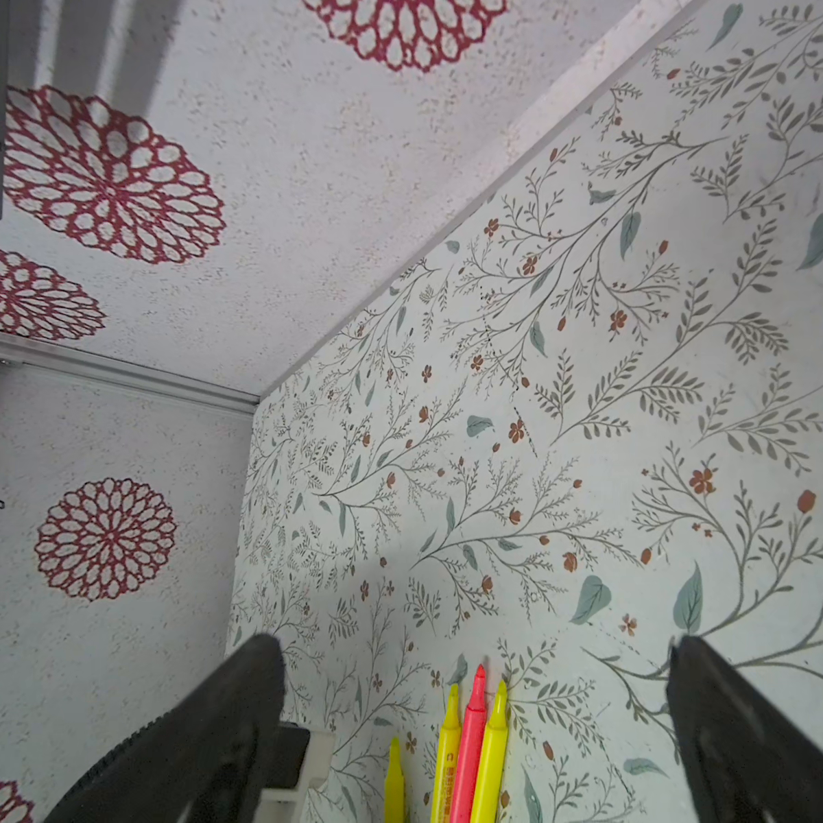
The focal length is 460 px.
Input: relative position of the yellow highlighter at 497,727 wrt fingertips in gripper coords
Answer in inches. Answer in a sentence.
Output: The TCP reaches the yellow highlighter at 497,727 after a tool-frame translation of 0.6 inches right, 8.9 inches down and 4.6 inches forward.
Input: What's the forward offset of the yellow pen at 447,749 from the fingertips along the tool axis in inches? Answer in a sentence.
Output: Along where the gripper points, the separation between its tips and the yellow pen at 447,749 is 4.9 inches.
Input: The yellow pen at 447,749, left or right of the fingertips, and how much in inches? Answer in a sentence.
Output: To be in line with the yellow pen at 447,749, the fingertips should slide 0.7 inches left.
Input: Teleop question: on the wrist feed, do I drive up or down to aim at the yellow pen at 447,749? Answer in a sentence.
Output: To face the yellow pen at 447,749 head-on, the arm should shift in its camera frame down.
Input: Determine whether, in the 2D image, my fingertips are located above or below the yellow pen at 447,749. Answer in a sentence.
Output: The fingertips appear above the yellow pen at 447,749 in the 2D image.
